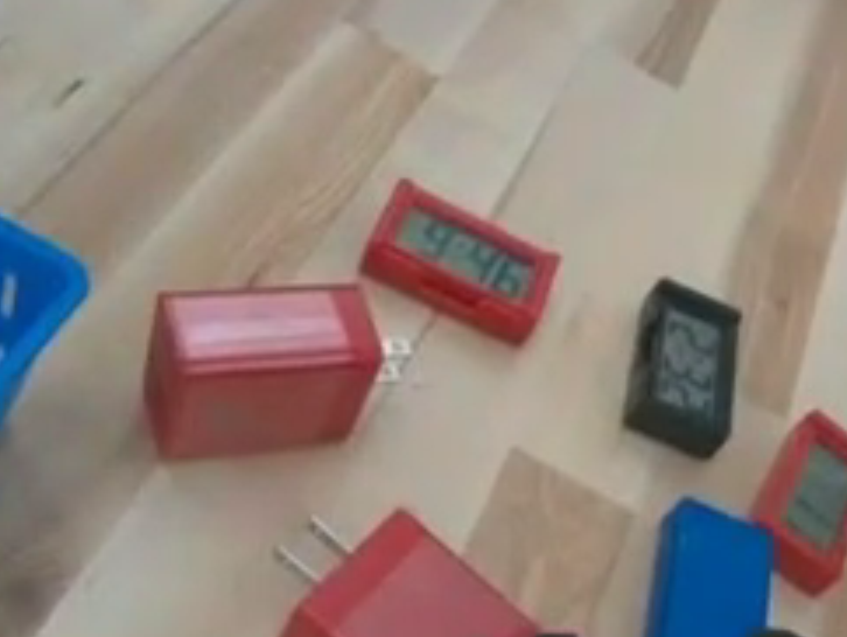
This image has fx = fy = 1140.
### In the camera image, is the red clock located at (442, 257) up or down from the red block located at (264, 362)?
up

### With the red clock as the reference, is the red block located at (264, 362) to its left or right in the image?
left

